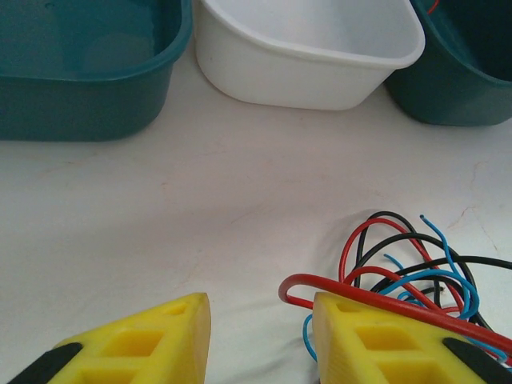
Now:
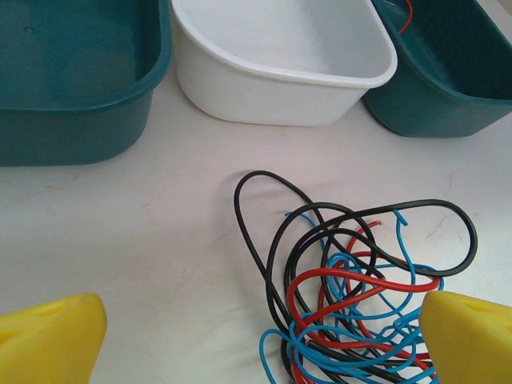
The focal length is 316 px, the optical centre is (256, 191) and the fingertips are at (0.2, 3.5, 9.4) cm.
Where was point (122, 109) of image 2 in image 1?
[142, 82]
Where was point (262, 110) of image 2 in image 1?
[282, 91]
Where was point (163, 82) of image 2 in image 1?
[182, 58]
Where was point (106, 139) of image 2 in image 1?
[124, 114]
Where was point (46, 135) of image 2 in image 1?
[64, 108]
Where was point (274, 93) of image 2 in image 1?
[295, 72]
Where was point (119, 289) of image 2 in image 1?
[137, 266]
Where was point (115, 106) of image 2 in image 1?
[134, 78]
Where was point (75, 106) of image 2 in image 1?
[94, 77]
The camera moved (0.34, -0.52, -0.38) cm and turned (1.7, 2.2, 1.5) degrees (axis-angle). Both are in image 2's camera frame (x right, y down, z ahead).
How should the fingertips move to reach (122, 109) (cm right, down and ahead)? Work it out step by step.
In image 1: (142, 82)
Lens distortion: small
Corrected for the turn = (142, 82) rotated by (-1.7, -2.2, -1.5) degrees = (127, 94)
Disparity in y = 94 - 109 = -15 px
Pixels from centre = 94 - 191 = -97 px
Depth = (focal length × move down - pixels from centre × move ahead) / disparity = (316 × (-0.52) - (-97) × (-0.38)) / (-15) = (-164.32 - 36.86) / (-15) = -201.18 / (-15) = 13.4 cm
Right of the camera = (x - centre x) × depth / focal length = (122 - 256) × 13.4 / 316 = -5.7 cm
Down from the camera = (y - centre y) × depth / focal length = (109 - 191) × 13.4 / 316 = -3.5 cm
Offset = (right, down, depth) - fingertips = (-5.7, -3.5, 13.4) - (0.2, 3.5, 9.4) = (-5.9, -7.0, 4.0) cm
Would the fingertips close on that exact spot? no
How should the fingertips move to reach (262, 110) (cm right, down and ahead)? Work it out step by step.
In image 1: (282, 91)
Lens distortion: small
Corrected for the turn = (282, 91) rotated by (-1.7, -2.2, -1.5) degrees = (267, 101)
Disparity in y = 101 - 110 = -9 px, too small to triangulate
Depth by eye ≈ 21.6 cm
Right of the camera = (x - centre x) × depth / focal length = (262 - 256) × 21.6 / 316 = 0.4 cm
Down from the camera = (y - centre y) × depth / focal length = (110 - 191) × 21.6 / 316 = -5.5 cm
Offset = (right, down, depth) - fingertips = (0.4, -5.5, 21.6) - (0.2, 3.5, 9.4) = (0.2, -9.0, 12.2) cm
Would the fingertips close on that exact spot? no
